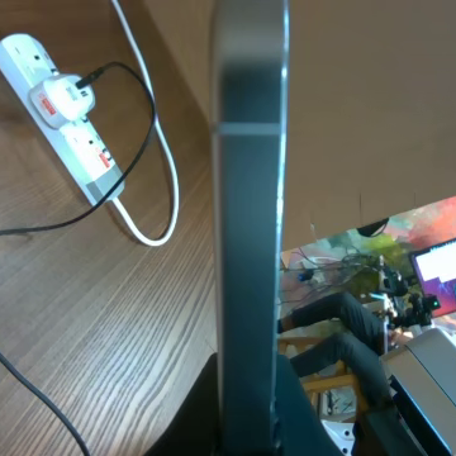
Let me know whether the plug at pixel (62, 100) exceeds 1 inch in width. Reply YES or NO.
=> YES.
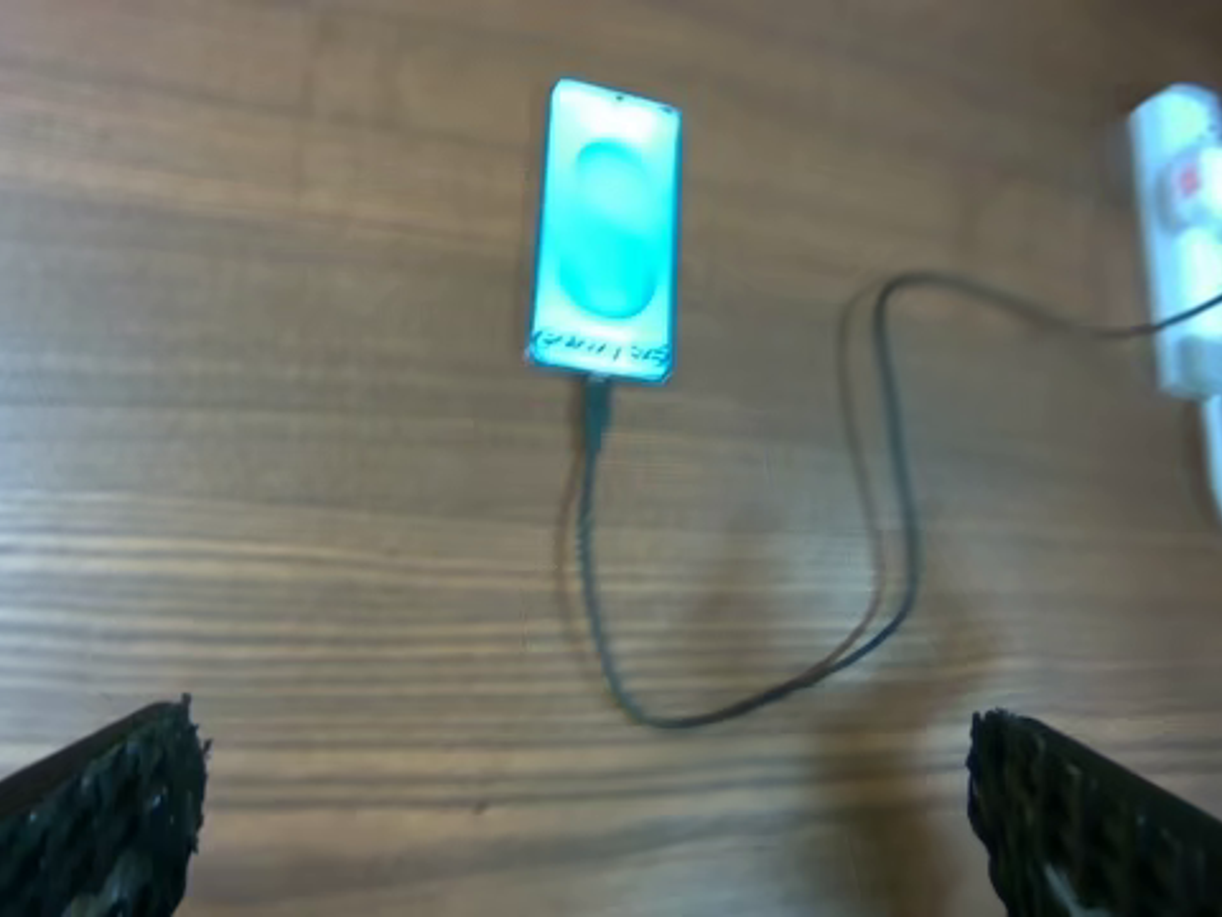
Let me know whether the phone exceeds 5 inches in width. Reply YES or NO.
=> NO.
